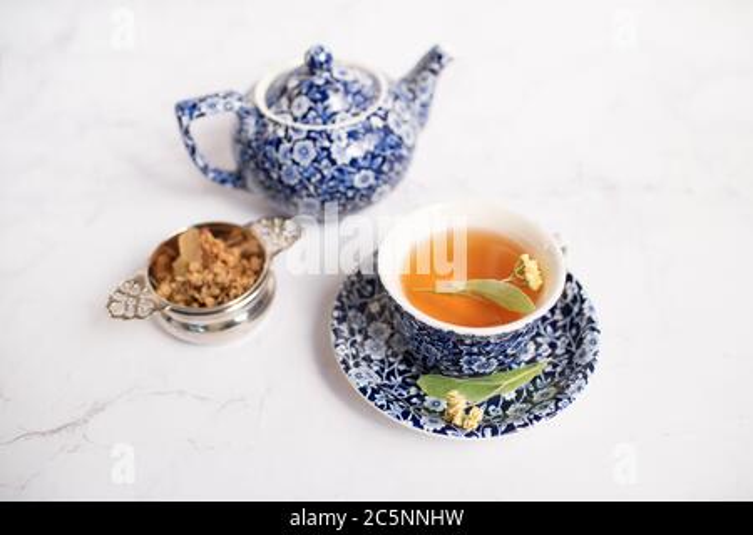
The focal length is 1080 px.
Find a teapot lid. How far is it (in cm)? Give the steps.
Pixel: (322, 91)
Opposite edges: (265, 97), (380, 86)
Size in pixels = sqrt((380 - 265)^2 + (97 - 86)^2) = 116 px
Actual size: about 6.9 cm
Depth = focal length * actual size / size in pixels = 1080 * 6.9 / 116 = 64.2 cm
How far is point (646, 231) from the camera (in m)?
0.695
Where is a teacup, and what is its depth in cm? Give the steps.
Pixel: (466, 338)
Opposite edges: (454, 375), (479, 201)
Size in pixels = sqrt((479 - 454)^2 + (375 - 201)^2) = 176 px
Actual size: about 9.5 cm
Depth = focal length * actual size / size in pixels = 1080 * 9.5 / 176 = 58.3 cm
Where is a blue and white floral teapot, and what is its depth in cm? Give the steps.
Pixel: (320, 132)
Opposite edges: (189, 152), (427, 112)
Size in pixels = sqrt((427 - 189)^2 + (152 - 112)^2) = 241 px
Actual size: about 14.4 cm
Depth = focal length * actual size / size in pixels = 1080 * 14.4 / 241 = 64.5 cm
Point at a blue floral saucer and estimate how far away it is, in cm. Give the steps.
Pixel: (422, 410)
Opposite edges: (335, 353), (593, 370)
Size in pixels = sqrt((593 - 335)^2 + (370 - 353)^2) = 259 px
Actual size: about 14.4 cm
Depth = focal length * actual size / size in pixels = 1080 * 14.4 / 259 = 60.0 cm
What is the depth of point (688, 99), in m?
0.807
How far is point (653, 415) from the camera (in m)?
0.591
